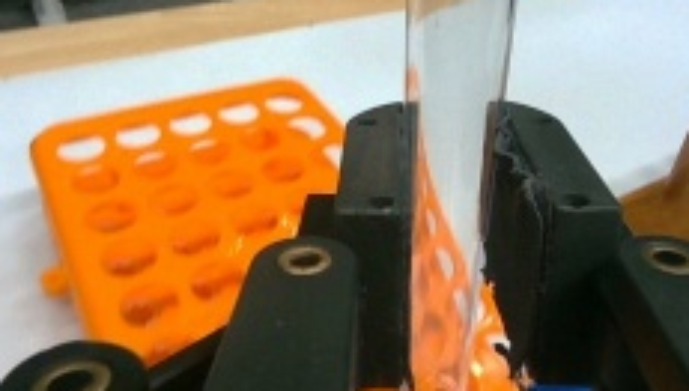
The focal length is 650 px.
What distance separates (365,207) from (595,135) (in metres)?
0.354

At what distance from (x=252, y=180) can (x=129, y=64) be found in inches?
7.43

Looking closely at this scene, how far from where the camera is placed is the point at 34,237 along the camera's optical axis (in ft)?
0.966

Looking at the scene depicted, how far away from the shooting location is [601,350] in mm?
77

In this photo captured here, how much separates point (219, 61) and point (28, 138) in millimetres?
126

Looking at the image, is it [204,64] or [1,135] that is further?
[204,64]

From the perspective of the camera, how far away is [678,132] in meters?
0.404

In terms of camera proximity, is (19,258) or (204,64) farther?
(204,64)

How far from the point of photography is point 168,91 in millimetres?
387

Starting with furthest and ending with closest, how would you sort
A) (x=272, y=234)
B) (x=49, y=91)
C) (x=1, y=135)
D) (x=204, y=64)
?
(x=204, y=64), (x=49, y=91), (x=1, y=135), (x=272, y=234)

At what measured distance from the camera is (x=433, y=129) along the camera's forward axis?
3.00 inches

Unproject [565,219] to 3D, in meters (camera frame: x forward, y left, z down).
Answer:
(0.072, -0.025, 0.003)

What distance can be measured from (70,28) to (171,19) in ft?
0.235

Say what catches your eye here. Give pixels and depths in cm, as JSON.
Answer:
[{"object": "orange rack", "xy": [180, 213], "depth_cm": 24.4}]

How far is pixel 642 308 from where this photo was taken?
0.063 m

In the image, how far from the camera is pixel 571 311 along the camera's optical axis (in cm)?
7.8

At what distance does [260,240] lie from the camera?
238mm

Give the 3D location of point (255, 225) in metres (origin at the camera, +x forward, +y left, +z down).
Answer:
(0.247, 0.033, 0.011)
